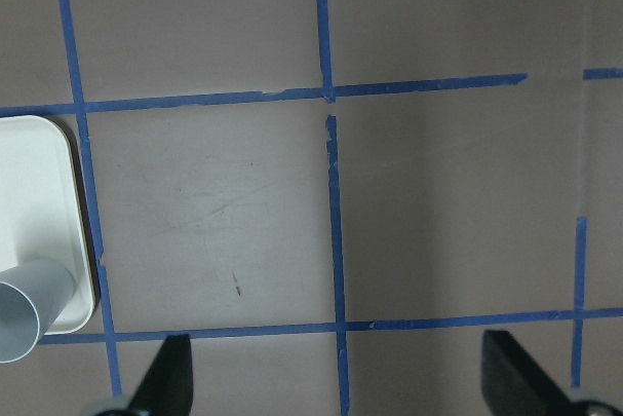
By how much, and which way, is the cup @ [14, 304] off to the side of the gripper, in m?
left: 0.290 m
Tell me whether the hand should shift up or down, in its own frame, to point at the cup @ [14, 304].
down
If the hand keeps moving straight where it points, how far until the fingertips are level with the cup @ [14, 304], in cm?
29.0 cm
